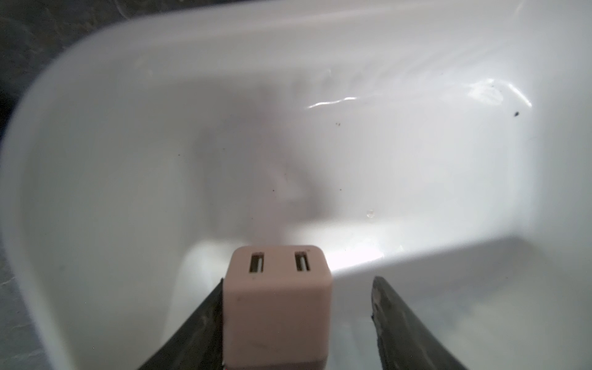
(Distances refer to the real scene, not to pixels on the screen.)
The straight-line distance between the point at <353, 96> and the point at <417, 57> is 0.040 m.
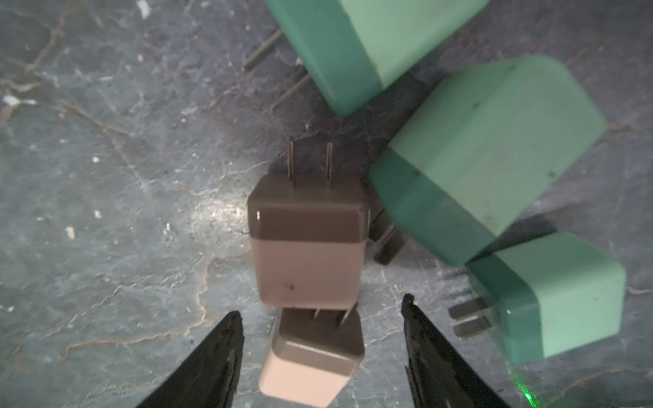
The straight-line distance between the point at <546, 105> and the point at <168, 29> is 0.109 m.
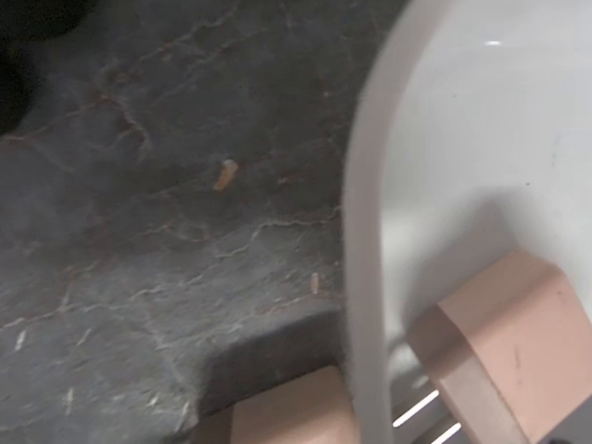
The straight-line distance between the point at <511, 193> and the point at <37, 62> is 0.131 m.
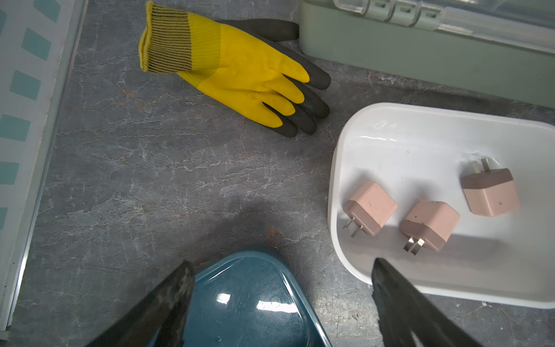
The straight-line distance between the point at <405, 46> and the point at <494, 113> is 0.177 m.
